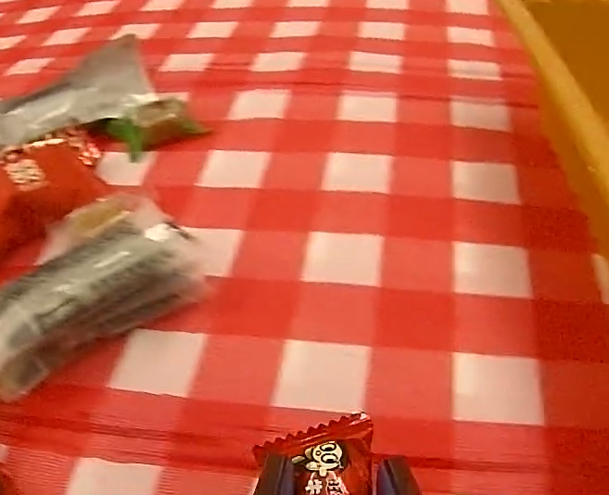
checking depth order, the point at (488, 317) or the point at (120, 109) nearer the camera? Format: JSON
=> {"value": "point at (488, 317)"}
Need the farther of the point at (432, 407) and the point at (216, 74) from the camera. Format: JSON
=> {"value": "point at (216, 74)"}
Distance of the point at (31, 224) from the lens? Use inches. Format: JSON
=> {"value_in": 10.8}
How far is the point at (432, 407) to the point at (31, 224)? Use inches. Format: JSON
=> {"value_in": 7.0}
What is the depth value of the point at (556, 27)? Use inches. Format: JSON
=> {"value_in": 11.9}
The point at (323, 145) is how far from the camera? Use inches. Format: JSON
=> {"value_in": 12.4}
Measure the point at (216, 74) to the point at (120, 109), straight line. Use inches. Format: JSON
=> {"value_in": 2.4}
